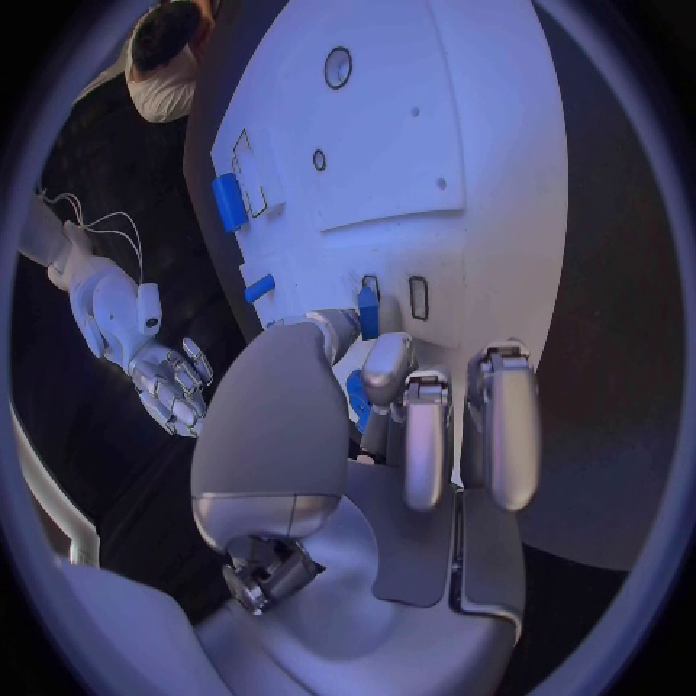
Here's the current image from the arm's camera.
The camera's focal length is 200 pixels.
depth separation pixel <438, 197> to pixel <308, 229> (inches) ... 3.1
